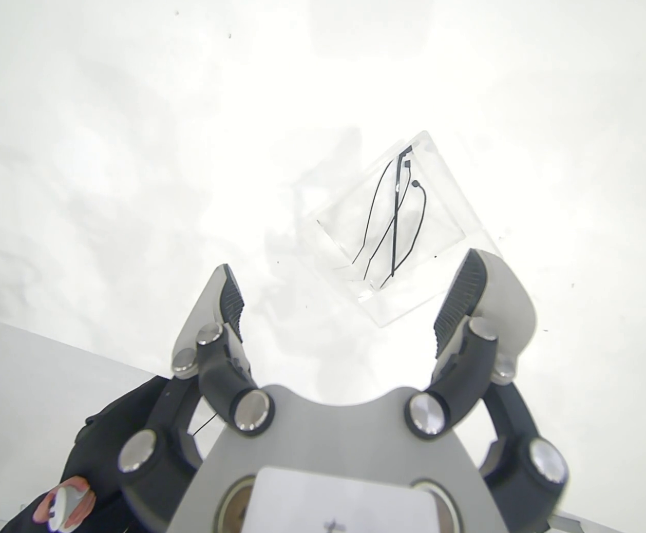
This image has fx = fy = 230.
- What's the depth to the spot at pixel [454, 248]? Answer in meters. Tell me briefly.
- The spot at pixel [454, 248] is at a depth of 0.172 m.
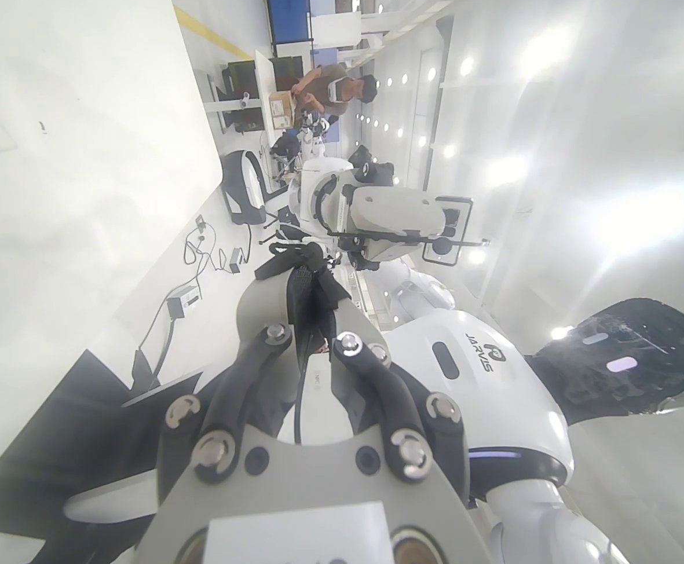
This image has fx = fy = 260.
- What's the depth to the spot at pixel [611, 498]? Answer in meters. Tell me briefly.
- The spot at pixel [611, 498] is at a depth of 3.134 m.
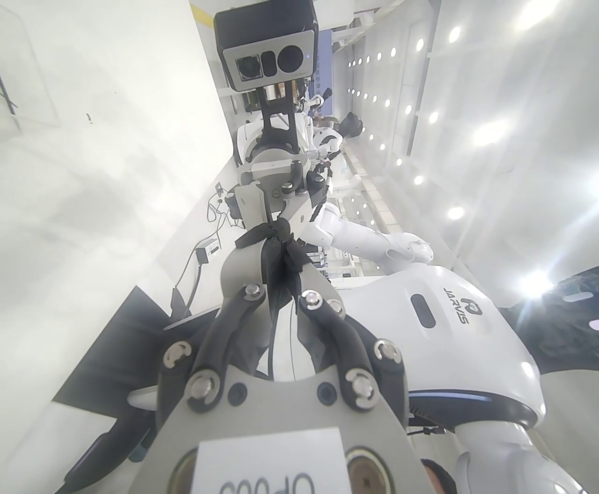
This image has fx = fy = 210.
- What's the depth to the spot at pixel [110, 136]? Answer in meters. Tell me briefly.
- The spot at pixel [110, 136] is at a depth of 0.312 m.
